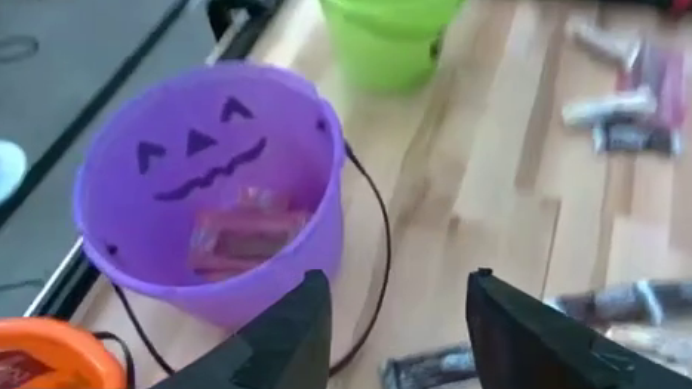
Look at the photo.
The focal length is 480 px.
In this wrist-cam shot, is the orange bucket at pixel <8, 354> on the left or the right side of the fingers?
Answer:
Left.
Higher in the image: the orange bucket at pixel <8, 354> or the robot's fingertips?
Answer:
The robot's fingertips.
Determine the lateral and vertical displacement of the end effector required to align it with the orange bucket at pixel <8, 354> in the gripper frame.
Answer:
Left 0.21m; down 0.12m.
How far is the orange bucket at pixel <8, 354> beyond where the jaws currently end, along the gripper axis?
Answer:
0.13m.
